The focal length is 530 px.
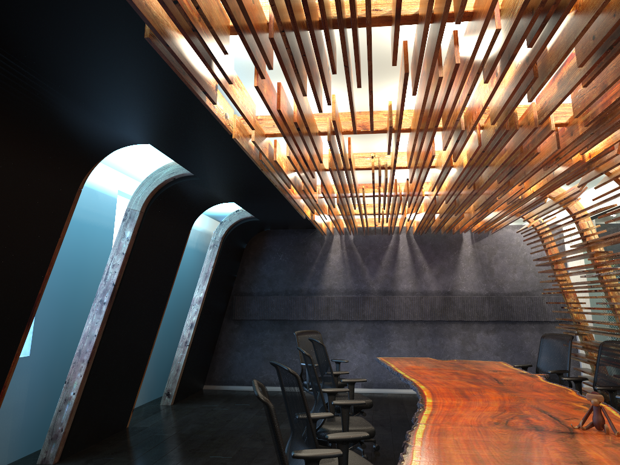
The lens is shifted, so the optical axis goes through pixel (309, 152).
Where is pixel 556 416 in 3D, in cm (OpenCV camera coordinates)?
(185, 197, 397)

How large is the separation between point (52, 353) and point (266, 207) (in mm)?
3414

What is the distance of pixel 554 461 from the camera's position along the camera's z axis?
285cm

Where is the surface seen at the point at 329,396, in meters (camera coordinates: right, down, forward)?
(0.19, 2.38, 5.20)

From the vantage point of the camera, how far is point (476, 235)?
34.2 feet

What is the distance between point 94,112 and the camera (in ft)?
13.4

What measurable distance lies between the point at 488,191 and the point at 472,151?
86.5 inches

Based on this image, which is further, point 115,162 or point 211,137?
point 115,162

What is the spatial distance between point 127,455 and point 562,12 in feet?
20.1

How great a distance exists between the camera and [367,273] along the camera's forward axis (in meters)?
10.5

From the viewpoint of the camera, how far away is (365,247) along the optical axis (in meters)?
10.6

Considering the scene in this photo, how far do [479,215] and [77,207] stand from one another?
19.0 ft

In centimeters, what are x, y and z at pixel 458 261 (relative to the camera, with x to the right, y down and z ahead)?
(289, 211, 1033)

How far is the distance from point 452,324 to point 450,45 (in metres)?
8.16

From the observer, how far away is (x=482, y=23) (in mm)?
2535

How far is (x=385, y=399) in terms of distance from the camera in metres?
9.22

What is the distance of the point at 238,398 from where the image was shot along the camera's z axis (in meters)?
9.27

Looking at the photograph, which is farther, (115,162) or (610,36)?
(115,162)

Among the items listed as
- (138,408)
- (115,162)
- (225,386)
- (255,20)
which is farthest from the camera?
(225,386)

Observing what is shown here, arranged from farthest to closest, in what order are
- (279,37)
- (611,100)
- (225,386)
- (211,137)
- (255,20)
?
(225,386) → (211,137) → (611,100) → (279,37) → (255,20)

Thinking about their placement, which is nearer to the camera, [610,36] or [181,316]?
[610,36]

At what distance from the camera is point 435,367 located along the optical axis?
6865 millimetres

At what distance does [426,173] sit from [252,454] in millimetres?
3664
